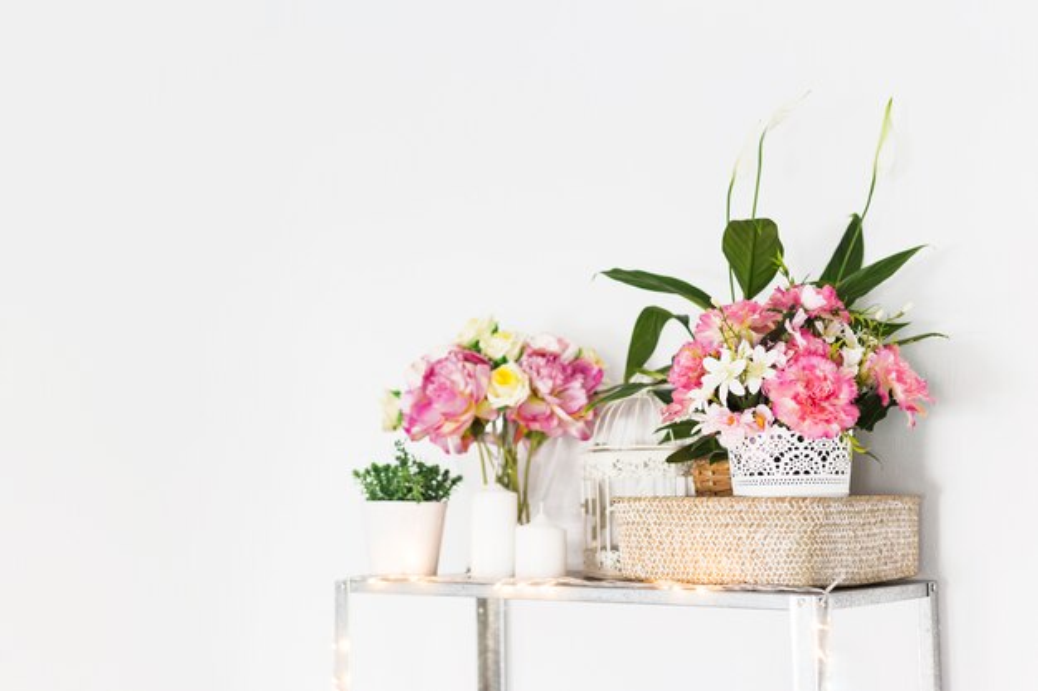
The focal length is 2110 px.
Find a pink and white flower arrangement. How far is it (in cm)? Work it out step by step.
Location: (776, 342)
Endpoints: (601, 398), (902, 312)
Apparent span = sqrt((902 - 601)**2 + (398 - 312)**2) = 313 px
Physical span ~ 33.0 cm
Distance = focal length * physical span / apparent span = 2110 * 33.0 / 313 = 222.5 cm
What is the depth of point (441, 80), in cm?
279.9
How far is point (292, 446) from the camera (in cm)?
289.0
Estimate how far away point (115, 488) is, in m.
3.022
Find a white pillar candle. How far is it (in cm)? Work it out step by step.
Location: (493, 532)
Endpoints: (491, 577), (494, 483)
Apparent span = sqrt((494 - 491)**2 + (577 - 483)**2) = 94 px
Physical span ~ 11.1 cm
Distance = focal length * physical span / apparent span = 2110 * 11.1 / 94 = 249.2 cm
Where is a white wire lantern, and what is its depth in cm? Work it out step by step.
Location: (625, 474)
Endpoints: (592, 575), (650, 393)
Apparent span = sqrt((650 - 592)**2 + (575 - 393)**2) = 191 px
Physical span ~ 22.2 cm
Distance = focal length * physical span / apparent span = 2110 * 22.2 / 191 = 245.2 cm
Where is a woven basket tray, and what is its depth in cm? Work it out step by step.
Location: (771, 539)
Endpoints: (622, 539), (917, 539)
Apparent span = 917 - 622 = 295 px
Physical span ~ 30.8 cm
Distance = focal length * physical span / apparent span = 2110 * 30.8 / 295 = 220.3 cm
